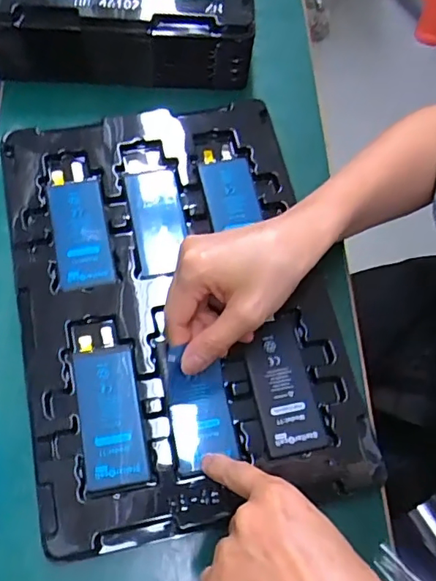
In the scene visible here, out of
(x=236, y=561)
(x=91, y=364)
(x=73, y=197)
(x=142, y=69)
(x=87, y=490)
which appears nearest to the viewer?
(x=236, y=561)

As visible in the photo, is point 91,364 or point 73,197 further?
point 73,197

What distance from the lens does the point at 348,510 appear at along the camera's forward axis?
1.175 feet

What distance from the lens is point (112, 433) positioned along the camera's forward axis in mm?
354

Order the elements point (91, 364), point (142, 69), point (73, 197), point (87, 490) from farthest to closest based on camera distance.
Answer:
point (142, 69)
point (73, 197)
point (91, 364)
point (87, 490)

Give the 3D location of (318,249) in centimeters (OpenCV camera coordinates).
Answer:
(6.4, -2.6, 34.9)

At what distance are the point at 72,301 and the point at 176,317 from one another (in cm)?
8.9

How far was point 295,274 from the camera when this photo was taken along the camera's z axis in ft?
1.123

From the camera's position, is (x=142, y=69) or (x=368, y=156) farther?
(x=142, y=69)

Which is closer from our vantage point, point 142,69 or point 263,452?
point 263,452

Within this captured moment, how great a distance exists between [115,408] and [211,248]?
0.424ft

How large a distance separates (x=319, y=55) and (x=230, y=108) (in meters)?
1.128

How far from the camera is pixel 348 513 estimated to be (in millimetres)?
357

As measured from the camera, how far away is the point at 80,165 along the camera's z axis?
0.437 meters

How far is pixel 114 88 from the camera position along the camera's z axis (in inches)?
19.71

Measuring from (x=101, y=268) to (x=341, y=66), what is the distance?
1.303 metres

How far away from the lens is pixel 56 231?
41.3 centimetres

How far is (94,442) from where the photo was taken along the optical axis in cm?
35.1

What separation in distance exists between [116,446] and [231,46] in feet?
1.124

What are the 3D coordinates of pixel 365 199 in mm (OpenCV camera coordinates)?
(102, -62, 379)

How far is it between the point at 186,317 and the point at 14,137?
0.226m

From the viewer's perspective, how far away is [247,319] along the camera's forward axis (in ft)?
1.116

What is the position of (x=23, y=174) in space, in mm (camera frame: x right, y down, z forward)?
(-158, -93, 429)
